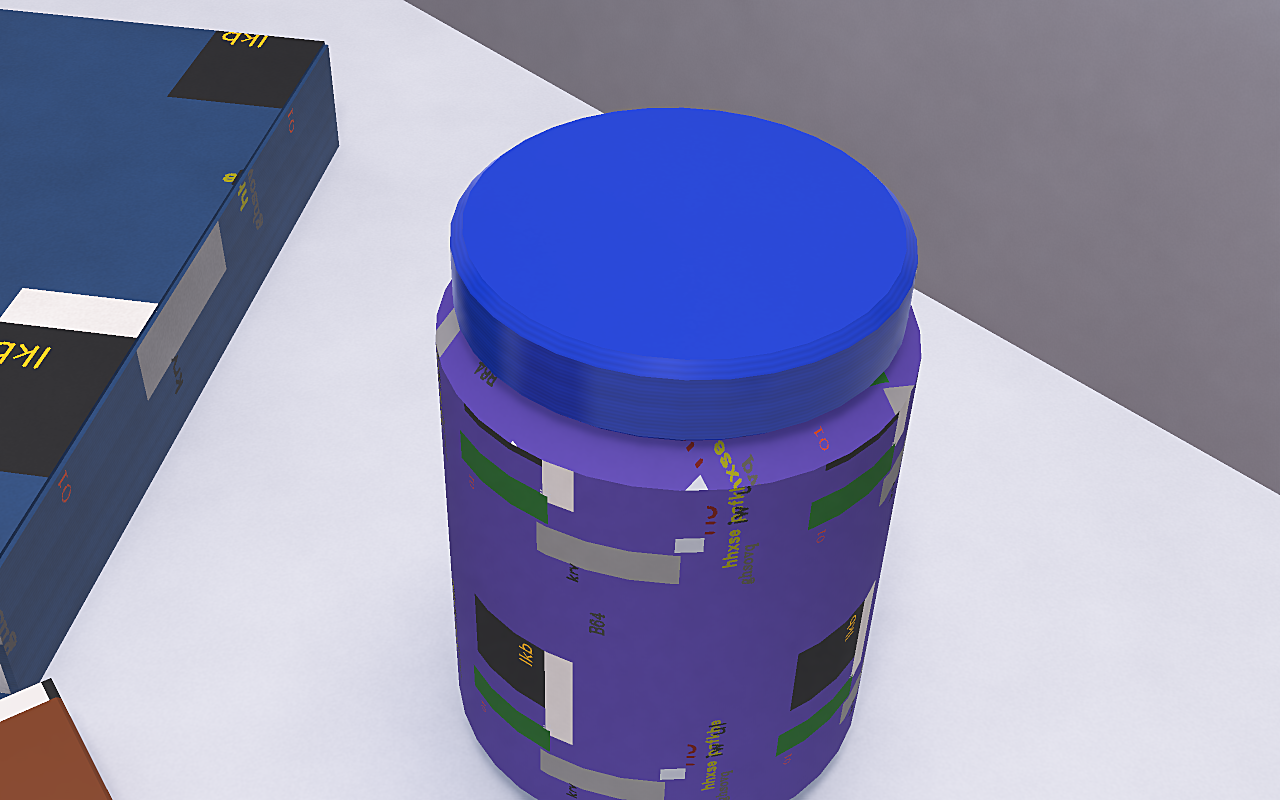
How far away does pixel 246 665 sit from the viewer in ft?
1.032

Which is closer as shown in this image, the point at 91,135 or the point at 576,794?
the point at 576,794

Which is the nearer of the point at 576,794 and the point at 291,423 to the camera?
the point at 576,794

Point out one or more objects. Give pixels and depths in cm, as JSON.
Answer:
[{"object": "jar", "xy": [671, 450], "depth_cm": 22.6}]

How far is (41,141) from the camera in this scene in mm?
397

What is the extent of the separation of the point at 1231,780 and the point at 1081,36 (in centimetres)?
32.1

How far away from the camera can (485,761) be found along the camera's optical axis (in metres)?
0.299

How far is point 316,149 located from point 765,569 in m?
0.251

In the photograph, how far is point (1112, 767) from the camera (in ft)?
0.991

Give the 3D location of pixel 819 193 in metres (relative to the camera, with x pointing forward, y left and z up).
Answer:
(0.249, -0.028, 0.033)

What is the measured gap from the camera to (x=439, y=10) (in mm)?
829

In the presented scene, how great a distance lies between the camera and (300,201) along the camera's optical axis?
0.434 m

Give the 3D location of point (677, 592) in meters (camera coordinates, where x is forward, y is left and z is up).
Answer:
(0.239, -0.006, -0.029)

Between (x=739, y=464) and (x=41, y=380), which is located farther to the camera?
(x=41, y=380)

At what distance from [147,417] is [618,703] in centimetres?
14.5

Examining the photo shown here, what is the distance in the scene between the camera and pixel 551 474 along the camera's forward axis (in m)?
0.230

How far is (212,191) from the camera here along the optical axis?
38.3 centimetres

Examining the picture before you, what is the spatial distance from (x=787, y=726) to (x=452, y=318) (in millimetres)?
91
